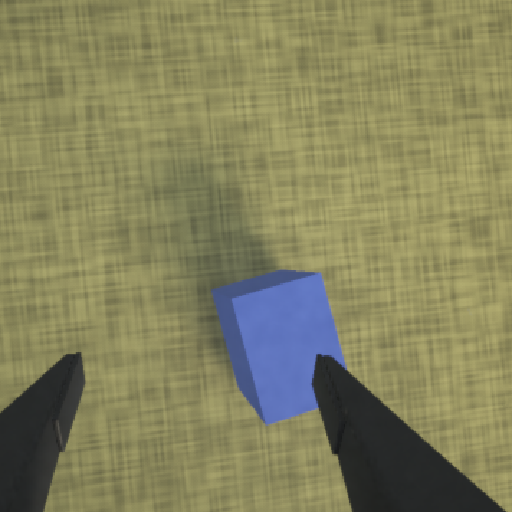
(1) Give the along-axis distance from the fingertip plane to pixel (56, 471).
a: 115 millimetres
b: 230 millimetres
c: 459 millimetres
d: 58 millimetres
Solution: d
(2) L/R offset to pixel (509, 331) from the tips?
a: 200 millimetres to the right
b: 200 millimetres to the left
Solution: a
(3) Compute the distance along the gripper's forward axis from the finger tips to the block at (278, 338).
a: 59 millimetres
b: 97 millimetres
Solution: a
(4) Exercise: find the lateral displacement from the fingertips to the block at (278, 338).
a: 37 millimetres to the left
b: 37 millimetres to the right
Solution: b
(5) Compute the depth of pixel (509, 331) in camera coordinates.
a: 284 millimetres
b: 488 millimetres
Solution: a
(6) teleop check: sideways distance from claw to pixel (56, 471)?
a: 80 millimetres to the left
b: 80 millimetres to the right
Solution: a
